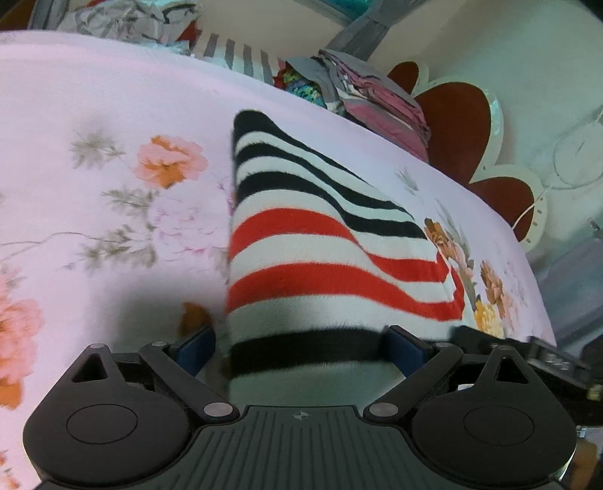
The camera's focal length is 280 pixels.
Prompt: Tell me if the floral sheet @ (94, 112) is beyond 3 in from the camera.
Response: yes

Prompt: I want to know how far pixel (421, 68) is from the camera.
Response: 49.9 in

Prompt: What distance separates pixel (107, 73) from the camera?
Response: 8.2 in

